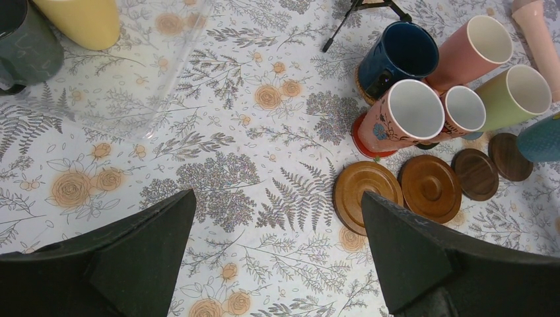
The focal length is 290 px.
Q: If a wipe transition reveals the image starting from the left edge, is the gripper revealed before or after the black mug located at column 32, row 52? Answer in JSON.
A: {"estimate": "after"}
Q: To look directly at the black mug, should a person sharing the camera's viewpoint turn right or left? Answer in JSON.
A: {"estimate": "left"}
